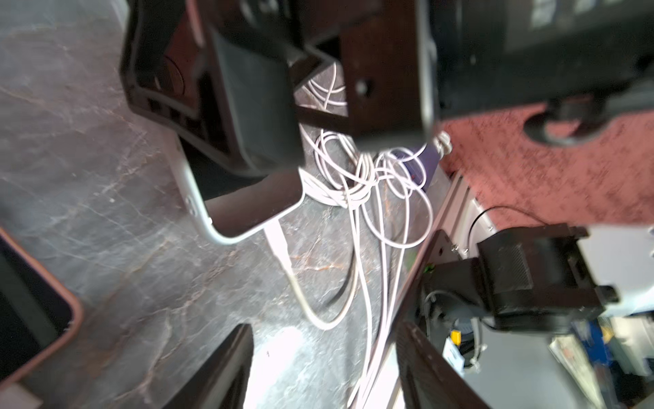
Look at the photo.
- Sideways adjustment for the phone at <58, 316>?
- Left 13.6 cm.
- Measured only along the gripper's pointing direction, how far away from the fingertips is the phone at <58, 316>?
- 1.7 cm.
